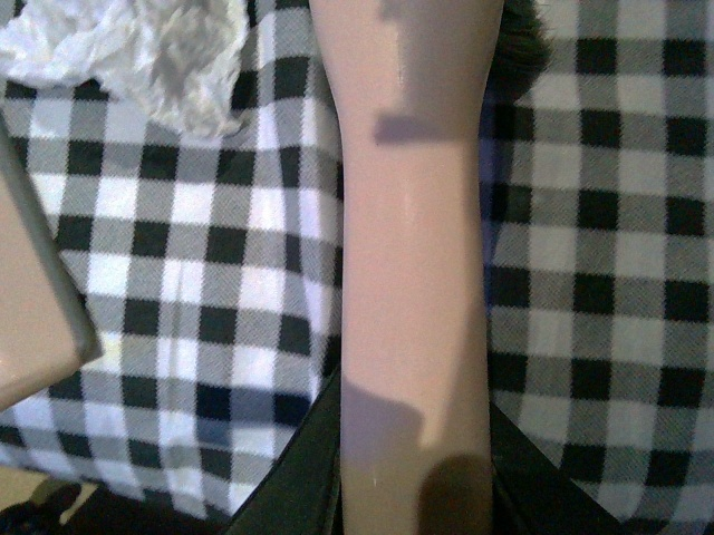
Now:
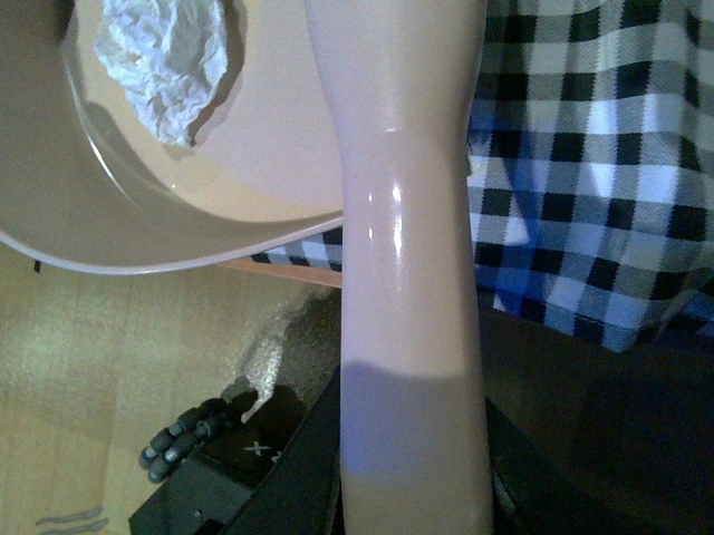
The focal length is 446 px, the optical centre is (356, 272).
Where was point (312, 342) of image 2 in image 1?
hidden
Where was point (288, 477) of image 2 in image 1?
on the gripper
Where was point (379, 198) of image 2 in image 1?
moved
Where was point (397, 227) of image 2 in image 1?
moved
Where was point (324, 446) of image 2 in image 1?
on the gripper
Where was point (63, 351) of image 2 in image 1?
out of view
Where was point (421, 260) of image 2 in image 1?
moved
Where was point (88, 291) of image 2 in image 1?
out of view
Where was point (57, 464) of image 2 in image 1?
out of view
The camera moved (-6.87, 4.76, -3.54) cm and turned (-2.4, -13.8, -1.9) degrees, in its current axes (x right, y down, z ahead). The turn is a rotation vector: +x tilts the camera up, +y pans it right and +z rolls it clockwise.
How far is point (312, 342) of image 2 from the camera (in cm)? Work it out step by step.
Same point in image 1: hidden, so can't triangulate
Estimated depth ≈ 66.9 cm
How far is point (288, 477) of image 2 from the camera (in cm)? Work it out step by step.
Same point in image 1: it moves with the camera, so can't triangulate
Estimated depth ≈ 6.6 cm
